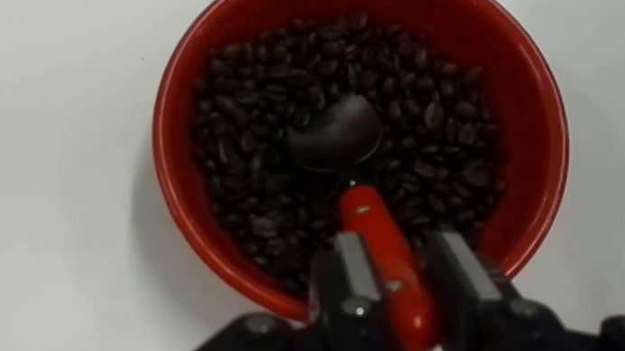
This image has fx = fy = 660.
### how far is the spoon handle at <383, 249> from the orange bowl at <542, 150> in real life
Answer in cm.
around 12.6 cm

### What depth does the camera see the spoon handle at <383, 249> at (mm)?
around 169 mm

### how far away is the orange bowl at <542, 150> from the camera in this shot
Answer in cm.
around 26.8 cm

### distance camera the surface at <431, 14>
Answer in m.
around 0.302 m

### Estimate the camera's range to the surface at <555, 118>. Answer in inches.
around 10.5 in

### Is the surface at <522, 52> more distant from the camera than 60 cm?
no

